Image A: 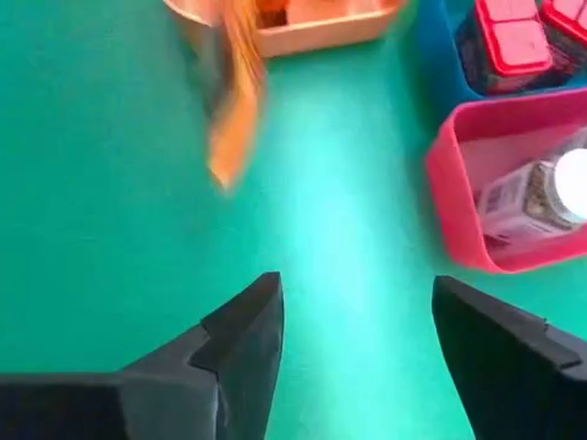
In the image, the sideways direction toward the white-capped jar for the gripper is right.
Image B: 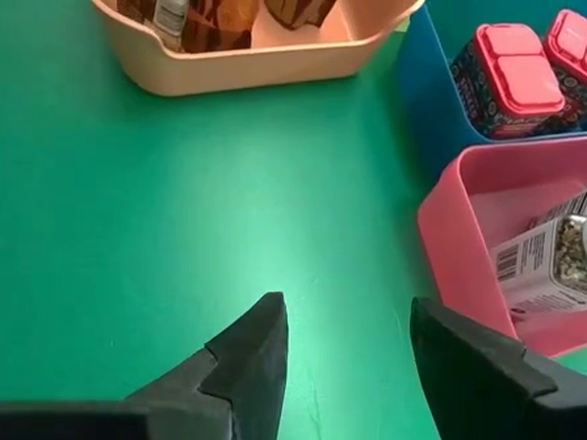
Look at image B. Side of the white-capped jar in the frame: right.
